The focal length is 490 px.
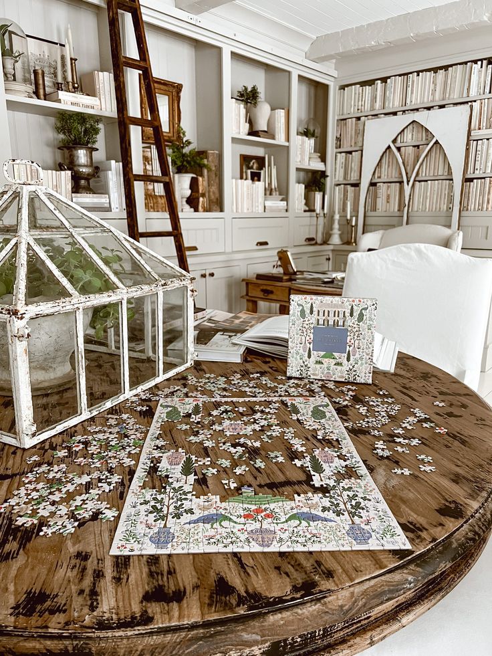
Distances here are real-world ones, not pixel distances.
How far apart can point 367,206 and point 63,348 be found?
458 cm

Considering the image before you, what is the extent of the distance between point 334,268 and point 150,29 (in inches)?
116

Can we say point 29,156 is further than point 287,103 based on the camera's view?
No

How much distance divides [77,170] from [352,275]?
1.99 meters

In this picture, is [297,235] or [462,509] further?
[297,235]

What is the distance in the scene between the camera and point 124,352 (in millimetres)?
1045

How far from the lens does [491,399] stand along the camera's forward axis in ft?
10.7

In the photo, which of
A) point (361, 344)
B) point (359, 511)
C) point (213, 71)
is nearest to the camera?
point (359, 511)

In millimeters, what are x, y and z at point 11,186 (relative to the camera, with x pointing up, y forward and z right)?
(301, 1040, -500)

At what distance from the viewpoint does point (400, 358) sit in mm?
1407

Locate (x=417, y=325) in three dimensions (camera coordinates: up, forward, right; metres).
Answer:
(0.01, 1.75, 0.62)

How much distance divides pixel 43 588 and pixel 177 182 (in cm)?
362

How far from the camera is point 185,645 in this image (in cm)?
49

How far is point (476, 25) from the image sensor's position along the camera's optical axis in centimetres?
374

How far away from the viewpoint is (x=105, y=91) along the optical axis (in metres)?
3.11

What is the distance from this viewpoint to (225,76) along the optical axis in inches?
153

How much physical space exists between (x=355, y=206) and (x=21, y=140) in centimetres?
336

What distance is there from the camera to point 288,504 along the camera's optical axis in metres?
0.69

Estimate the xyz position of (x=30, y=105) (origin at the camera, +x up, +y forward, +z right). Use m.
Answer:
(1.28, 2.82, -1.25)

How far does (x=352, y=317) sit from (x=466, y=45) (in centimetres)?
411

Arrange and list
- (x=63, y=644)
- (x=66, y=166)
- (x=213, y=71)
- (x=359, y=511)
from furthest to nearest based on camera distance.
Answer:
(x=213, y=71) > (x=66, y=166) > (x=359, y=511) > (x=63, y=644)

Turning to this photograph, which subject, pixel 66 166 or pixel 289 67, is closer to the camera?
pixel 66 166

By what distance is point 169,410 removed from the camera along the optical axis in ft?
3.32
